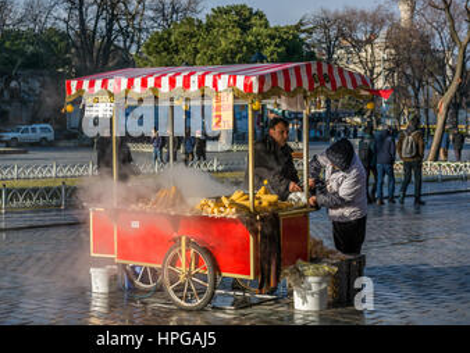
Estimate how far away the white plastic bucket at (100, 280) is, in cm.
877.3
